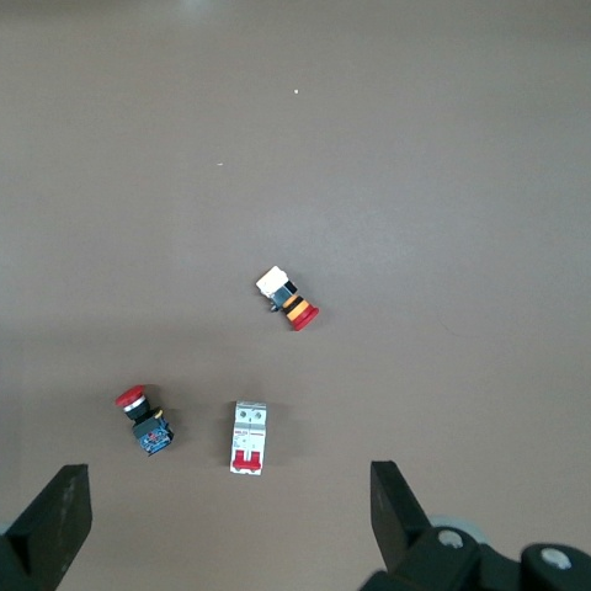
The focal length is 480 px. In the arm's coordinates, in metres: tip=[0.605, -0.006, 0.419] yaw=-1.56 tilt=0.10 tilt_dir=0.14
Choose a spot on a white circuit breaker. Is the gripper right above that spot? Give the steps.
White circuit breaker: at (251, 413)
Going straight down, the gripper lands at: (254, 338)
Offset right in the picture ~ -0.003 m
Offset up in the picture ~ -0.081 m
Picture right, in the arm's axes = (cos(yaw), sin(yaw)) = (cos(-1.56), sin(-1.56)) = (0.011, -1.000)
Picture up, in the arm's axes = (-sin(yaw), cos(yaw)) = (1.000, 0.011)
Move = offset right * picture right + offset up * picture up = -0.003 * (0.011, -1.000) + (-0.081) * (1.000, 0.011) = (-0.081, 0.002) m
Target = tip + move = (0.605, -0.006) + (-0.081, 0.002) = (0.524, -0.004) m
Length of the move = sqrt((-0.081)**2 + 0.002**2) = 0.081 m
Lined up (within 0.02 m)? 0.081 >= 0.02, so no
